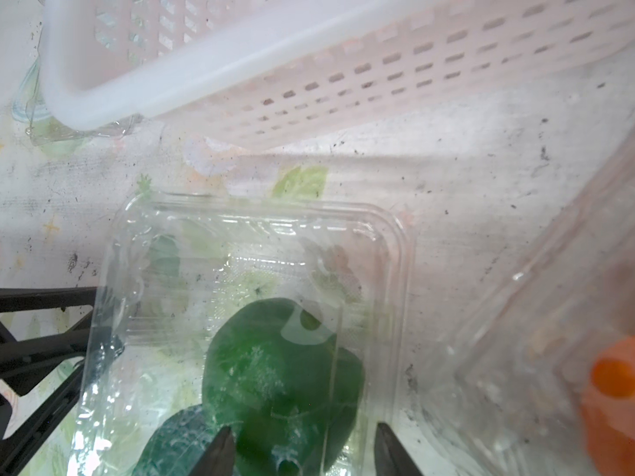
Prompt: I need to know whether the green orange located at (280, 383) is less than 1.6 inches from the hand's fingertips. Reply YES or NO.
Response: YES.

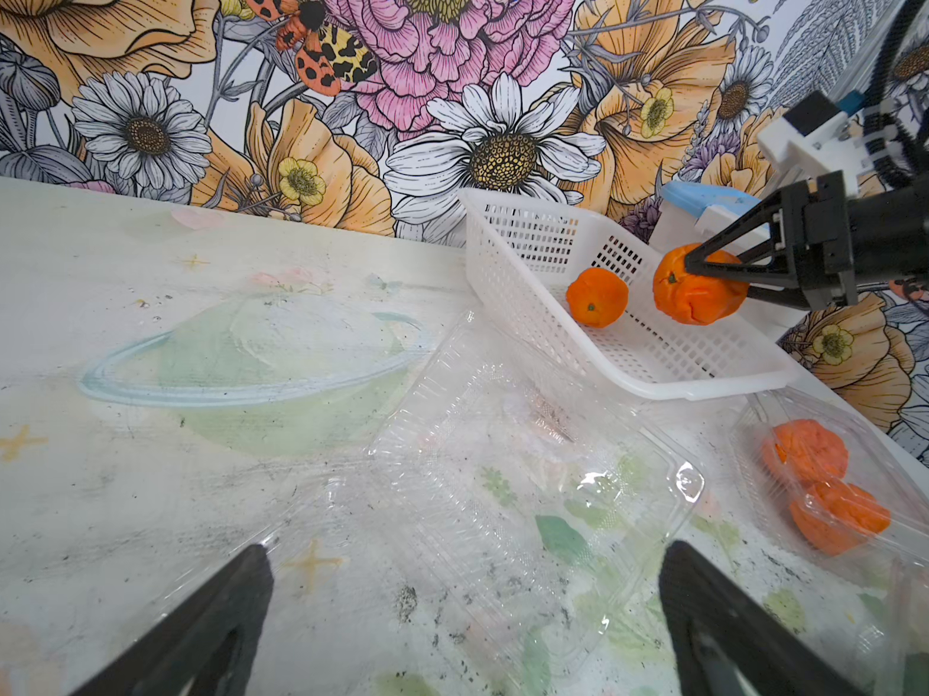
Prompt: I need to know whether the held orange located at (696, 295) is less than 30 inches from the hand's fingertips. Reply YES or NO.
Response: YES.

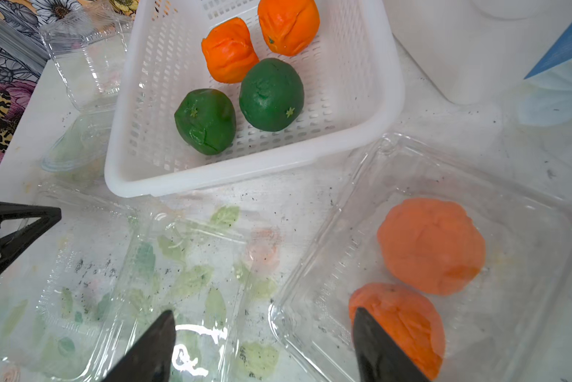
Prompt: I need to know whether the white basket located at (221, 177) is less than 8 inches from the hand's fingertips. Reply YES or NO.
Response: YES.

